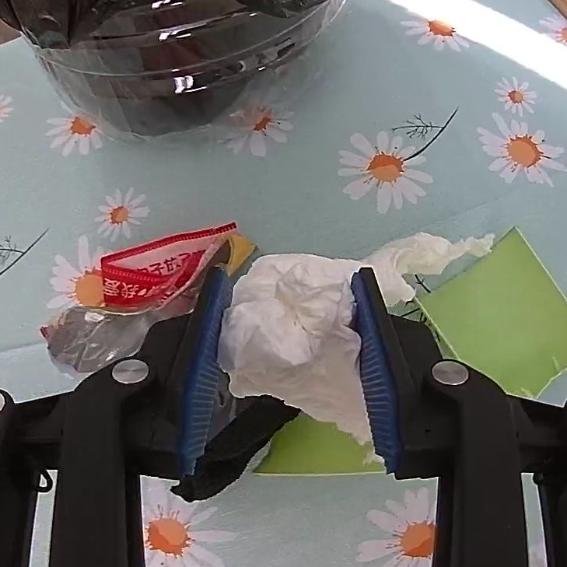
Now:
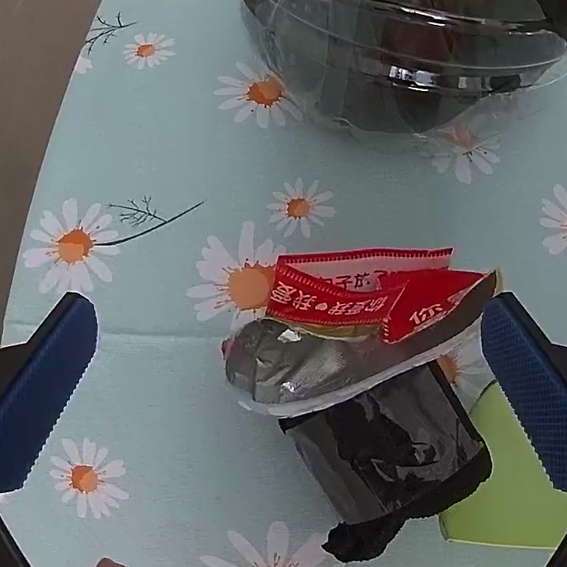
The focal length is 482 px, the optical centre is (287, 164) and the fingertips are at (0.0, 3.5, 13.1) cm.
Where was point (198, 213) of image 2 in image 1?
[46, 239]
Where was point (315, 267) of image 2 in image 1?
[130, 261]
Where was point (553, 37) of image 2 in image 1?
[264, 16]
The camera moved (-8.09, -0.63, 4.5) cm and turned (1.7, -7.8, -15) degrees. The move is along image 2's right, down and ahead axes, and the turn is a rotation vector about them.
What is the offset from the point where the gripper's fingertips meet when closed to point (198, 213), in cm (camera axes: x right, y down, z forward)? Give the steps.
In image 1: (46, 239)
Lens distortion: too large to triangulate
Depth ≈ 26.5 cm
Right of the camera = (x - centre x) * depth / focal length = (198 - 287) * 26.5 / 482 = -4.9 cm
Down from the camera = (y - centre y) * depth / focal length = (213 - 164) * 26.5 / 482 = 2.7 cm
Offset = (right, down, depth) - fingertips = (-4.9, 2.7, 26.5) - (0.0, 3.5, 13.1) = (-4.9, -0.8, 13.4) cm
Would the fingertips close on that exact spot? no
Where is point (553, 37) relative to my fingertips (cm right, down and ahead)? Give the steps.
In image 1: (264, 16)
Lens distortion: too large to triangulate
Depth ≈ 18.9 cm
Right of the camera ≈ 12.1 cm
Down from the camera ≈ -5.7 cm
Offset = (right, down, depth) - fingertips = (12.1, -5.7, 18.9) - (0.0, 3.5, 13.1) = (12.1, -9.2, 5.8) cm
Would the fingertips close on that exact spot? no
